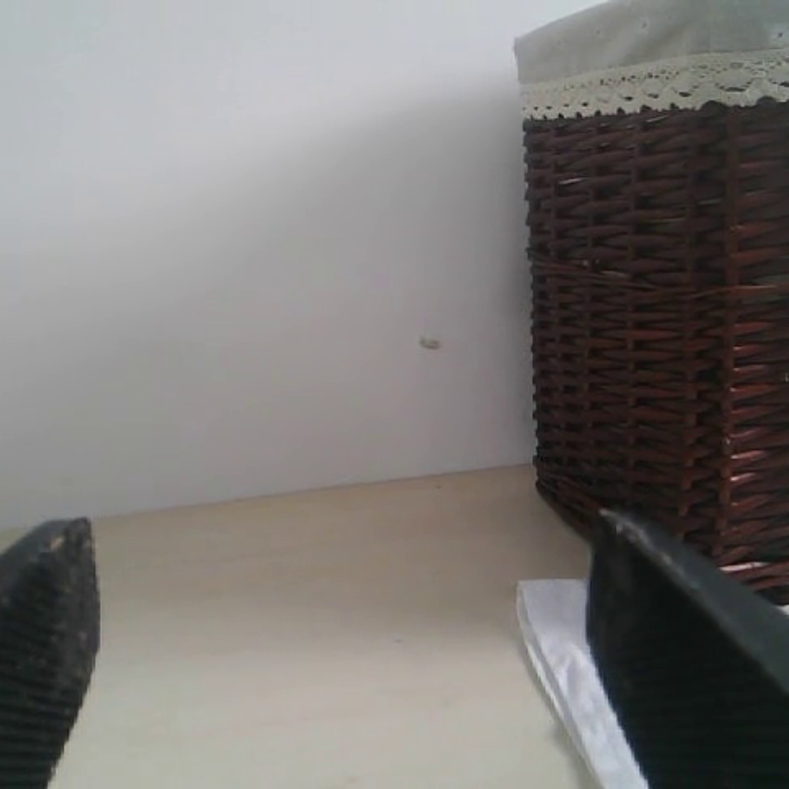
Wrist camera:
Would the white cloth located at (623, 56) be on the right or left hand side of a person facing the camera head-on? left
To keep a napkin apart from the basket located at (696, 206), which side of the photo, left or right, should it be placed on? left
